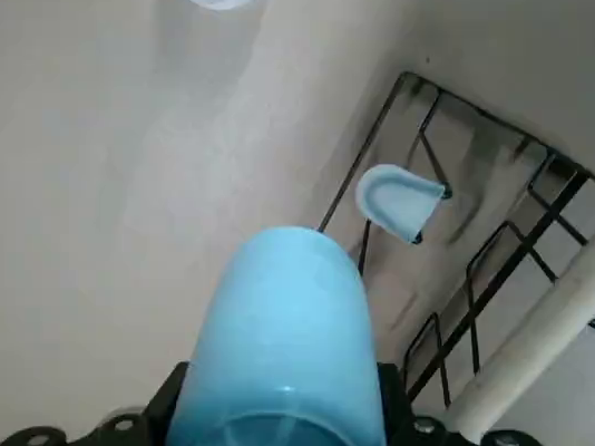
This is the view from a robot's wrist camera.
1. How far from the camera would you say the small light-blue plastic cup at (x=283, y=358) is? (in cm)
about 10.1 centimeters
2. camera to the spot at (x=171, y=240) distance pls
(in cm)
about 32.9 centimeters
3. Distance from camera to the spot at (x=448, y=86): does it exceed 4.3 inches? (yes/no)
yes
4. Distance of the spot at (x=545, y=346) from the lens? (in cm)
about 12.2 centimeters
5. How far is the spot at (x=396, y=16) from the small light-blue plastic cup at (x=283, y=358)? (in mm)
about 231 millimeters
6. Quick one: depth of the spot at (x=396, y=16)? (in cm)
about 26.0 centimeters
